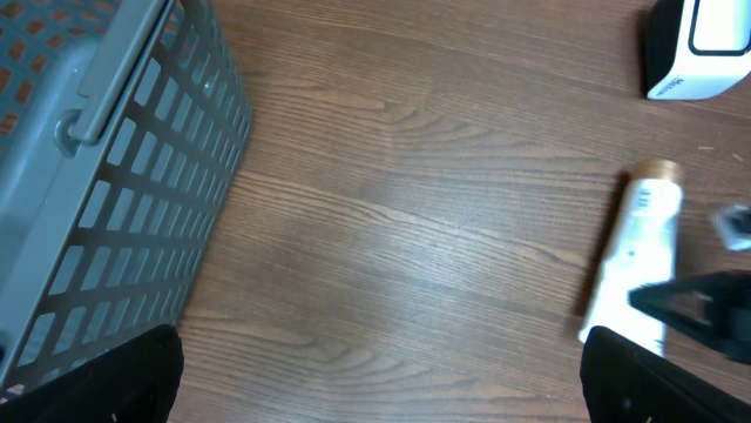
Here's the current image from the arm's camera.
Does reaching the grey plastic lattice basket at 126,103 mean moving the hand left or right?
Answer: left
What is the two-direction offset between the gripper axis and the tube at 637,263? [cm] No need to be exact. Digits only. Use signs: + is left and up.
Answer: (-28, -16)
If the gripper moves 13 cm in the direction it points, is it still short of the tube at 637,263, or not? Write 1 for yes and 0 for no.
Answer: 1
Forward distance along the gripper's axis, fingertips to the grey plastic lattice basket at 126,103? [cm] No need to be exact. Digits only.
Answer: 12
